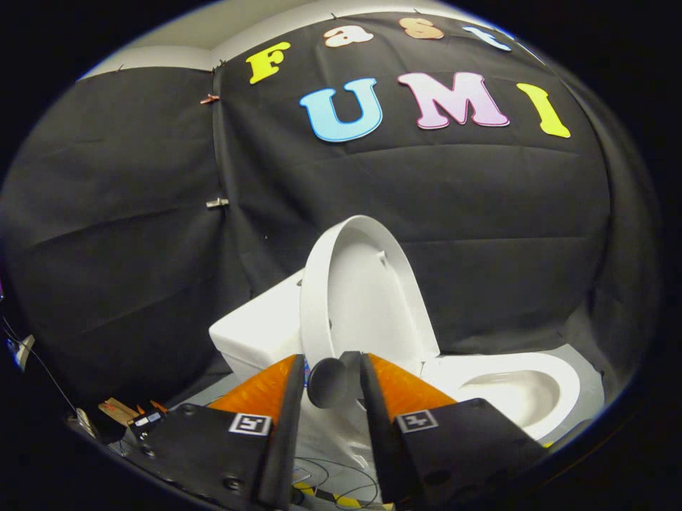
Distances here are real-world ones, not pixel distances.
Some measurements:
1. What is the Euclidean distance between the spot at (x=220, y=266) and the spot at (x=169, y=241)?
26.8 centimeters
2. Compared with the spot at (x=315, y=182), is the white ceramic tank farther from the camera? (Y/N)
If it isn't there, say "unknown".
N
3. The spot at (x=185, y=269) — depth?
78.2 centimeters
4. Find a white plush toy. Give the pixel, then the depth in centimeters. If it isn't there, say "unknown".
unknown
